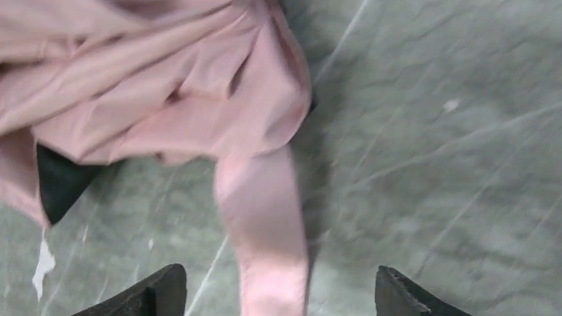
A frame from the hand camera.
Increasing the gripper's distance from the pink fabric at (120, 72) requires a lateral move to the right.
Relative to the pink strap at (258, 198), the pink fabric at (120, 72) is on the left in the image.
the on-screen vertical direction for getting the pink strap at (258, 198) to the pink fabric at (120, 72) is up
